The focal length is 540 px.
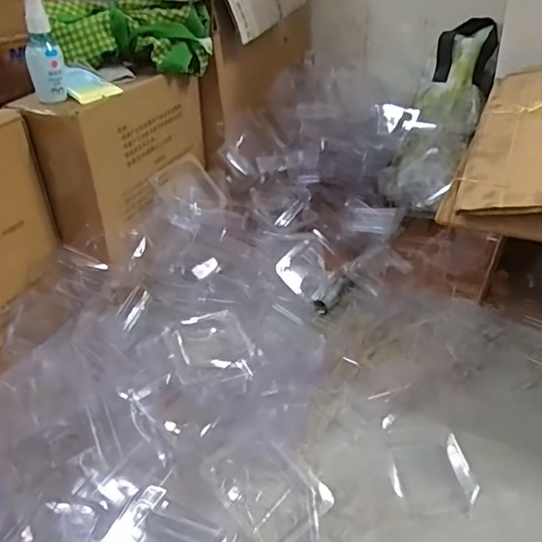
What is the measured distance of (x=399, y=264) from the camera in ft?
2.444

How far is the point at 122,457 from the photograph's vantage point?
0.491 meters

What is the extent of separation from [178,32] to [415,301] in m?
0.473

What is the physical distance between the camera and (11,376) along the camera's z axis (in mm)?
545

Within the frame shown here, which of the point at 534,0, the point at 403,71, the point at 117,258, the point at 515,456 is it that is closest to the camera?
the point at 515,456

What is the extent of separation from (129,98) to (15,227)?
210mm

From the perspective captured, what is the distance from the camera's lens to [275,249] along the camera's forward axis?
2.471 feet

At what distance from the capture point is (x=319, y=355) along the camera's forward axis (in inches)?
23.86

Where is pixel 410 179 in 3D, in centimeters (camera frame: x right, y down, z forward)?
(23.5, -15.5, 91.3)

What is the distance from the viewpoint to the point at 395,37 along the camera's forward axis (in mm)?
1016

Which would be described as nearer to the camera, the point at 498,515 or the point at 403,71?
the point at 498,515

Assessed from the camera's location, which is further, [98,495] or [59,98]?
[59,98]

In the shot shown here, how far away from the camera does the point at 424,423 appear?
551 mm

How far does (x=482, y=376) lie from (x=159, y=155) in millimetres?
498

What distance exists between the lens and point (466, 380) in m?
0.591

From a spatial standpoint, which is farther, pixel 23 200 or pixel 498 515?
pixel 23 200

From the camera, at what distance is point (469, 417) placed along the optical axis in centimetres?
55.7

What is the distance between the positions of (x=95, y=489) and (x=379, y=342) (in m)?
0.339

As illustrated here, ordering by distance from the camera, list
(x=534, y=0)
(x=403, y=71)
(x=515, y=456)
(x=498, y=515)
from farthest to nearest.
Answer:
(x=403, y=71)
(x=534, y=0)
(x=515, y=456)
(x=498, y=515)

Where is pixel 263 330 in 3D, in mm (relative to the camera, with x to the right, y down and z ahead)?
(-9, 67, 613)

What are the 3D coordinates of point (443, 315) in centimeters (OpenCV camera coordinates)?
(21.3, 5.5, 67.7)

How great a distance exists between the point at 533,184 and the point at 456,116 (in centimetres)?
39.2

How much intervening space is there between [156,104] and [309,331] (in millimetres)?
368
